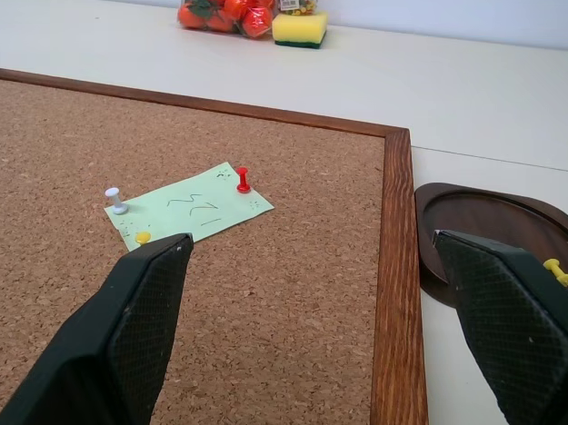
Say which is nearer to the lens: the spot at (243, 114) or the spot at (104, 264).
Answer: The spot at (104, 264)
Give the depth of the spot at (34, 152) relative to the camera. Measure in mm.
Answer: About 225 mm
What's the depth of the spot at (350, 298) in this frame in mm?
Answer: About 148 mm
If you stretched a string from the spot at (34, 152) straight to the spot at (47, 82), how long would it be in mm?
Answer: About 123 mm
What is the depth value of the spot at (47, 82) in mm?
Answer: About 309 mm
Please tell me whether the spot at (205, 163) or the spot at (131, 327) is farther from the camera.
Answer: The spot at (205, 163)
